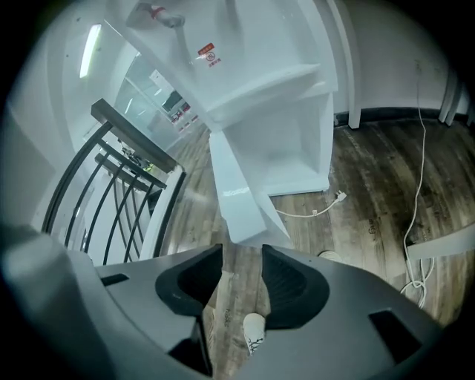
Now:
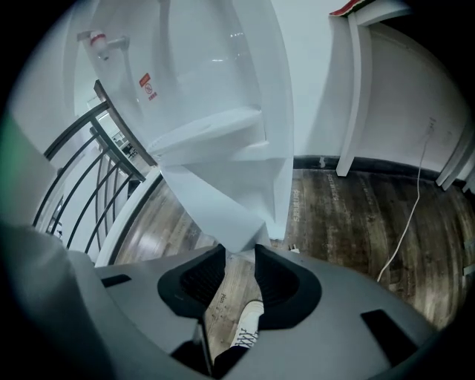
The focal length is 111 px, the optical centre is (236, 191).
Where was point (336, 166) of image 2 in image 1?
[348, 121]
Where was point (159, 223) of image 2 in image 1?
[196, 218]
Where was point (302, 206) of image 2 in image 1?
[333, 159]
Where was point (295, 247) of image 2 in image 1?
[341, 192]
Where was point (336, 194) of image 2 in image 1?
[356, 143]
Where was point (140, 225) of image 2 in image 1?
[175, 228]
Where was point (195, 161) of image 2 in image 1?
[267, 104]
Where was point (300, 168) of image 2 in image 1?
hidden
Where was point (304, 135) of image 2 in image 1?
hidden
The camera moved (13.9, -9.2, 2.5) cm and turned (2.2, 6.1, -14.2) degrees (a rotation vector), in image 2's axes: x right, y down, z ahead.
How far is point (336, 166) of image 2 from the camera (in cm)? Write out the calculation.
In image 1: (348, 121)
Lens distortion: too large to triangulate
Depth by eye ≈ 48.8 cm
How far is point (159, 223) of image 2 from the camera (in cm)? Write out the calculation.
In image 1: (196, 218)
Lens distortion: too large to triangulate
Depth by eye ≈ 67.4 cm
